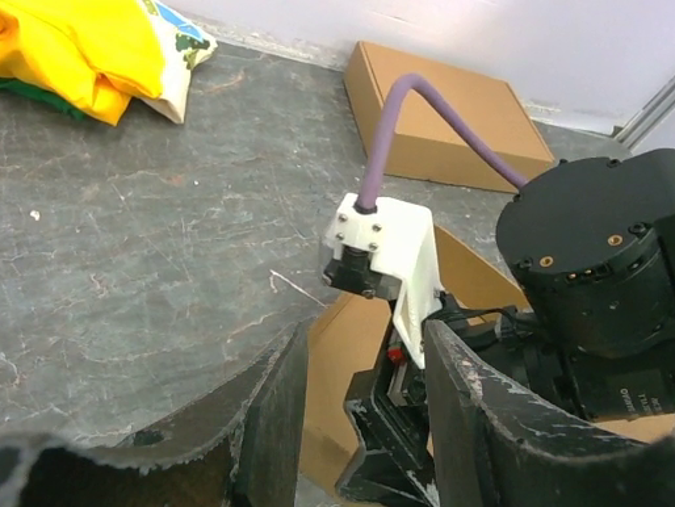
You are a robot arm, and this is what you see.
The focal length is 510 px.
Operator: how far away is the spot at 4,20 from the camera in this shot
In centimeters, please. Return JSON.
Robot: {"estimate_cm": 43.1}
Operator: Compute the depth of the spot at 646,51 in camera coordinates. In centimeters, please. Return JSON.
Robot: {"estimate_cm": 85.3}
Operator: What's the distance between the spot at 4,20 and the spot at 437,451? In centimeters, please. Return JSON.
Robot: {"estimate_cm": 48.9}
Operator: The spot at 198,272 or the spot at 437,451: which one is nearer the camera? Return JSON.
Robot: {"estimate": "spot at 437,451"}
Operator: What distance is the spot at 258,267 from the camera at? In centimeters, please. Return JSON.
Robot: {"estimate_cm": 48.5}
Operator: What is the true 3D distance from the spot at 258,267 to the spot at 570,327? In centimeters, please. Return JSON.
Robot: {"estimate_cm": 34.4}
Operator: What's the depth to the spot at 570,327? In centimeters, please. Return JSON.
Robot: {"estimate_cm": 18.0}
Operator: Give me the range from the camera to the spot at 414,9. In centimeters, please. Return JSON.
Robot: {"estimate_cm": 70.3}
